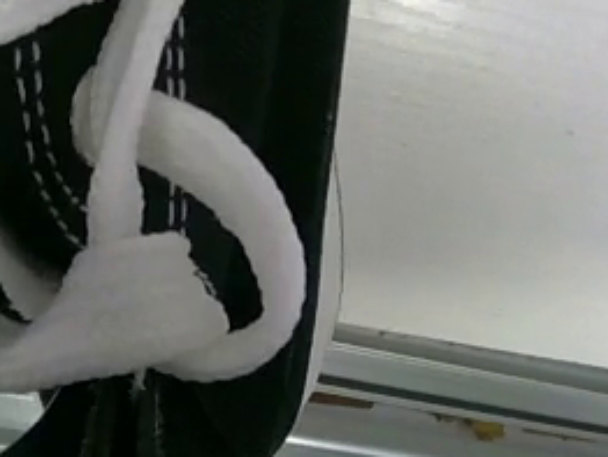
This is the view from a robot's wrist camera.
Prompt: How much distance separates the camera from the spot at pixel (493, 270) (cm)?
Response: It's 19.5 centimeters away.

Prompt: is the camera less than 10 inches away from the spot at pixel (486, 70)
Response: Yes

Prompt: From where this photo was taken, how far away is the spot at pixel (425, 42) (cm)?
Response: I'd estimate 16.2 centimeters.

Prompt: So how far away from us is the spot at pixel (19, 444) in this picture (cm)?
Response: Roughly 9.6 centimeters.

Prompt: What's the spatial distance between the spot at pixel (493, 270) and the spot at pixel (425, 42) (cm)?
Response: Just about 5.5 centimeters.

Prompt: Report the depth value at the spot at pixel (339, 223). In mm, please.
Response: Roughly 179 millimeters.

